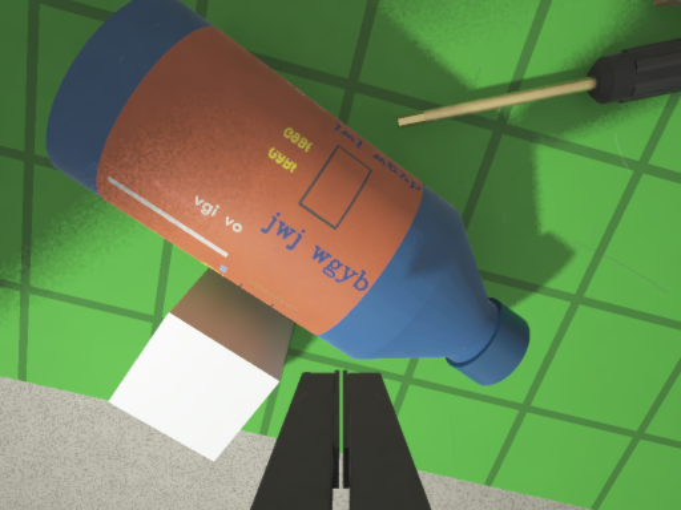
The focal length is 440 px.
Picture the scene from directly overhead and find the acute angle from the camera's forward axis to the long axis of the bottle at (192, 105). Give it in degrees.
57°
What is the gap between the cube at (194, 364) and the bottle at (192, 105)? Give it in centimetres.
2.0 cm
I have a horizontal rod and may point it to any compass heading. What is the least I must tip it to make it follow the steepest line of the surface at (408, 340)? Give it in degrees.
34°
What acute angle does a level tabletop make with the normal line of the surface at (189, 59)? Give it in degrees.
45°
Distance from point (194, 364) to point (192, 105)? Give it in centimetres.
8.9 cm
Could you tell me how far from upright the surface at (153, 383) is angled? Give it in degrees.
90°
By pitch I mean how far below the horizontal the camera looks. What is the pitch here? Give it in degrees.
71°
